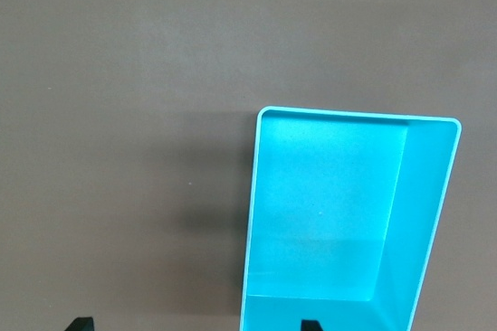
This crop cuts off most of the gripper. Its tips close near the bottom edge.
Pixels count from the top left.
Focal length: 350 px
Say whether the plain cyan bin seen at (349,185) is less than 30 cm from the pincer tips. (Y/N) N
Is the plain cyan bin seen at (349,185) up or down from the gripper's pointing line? up
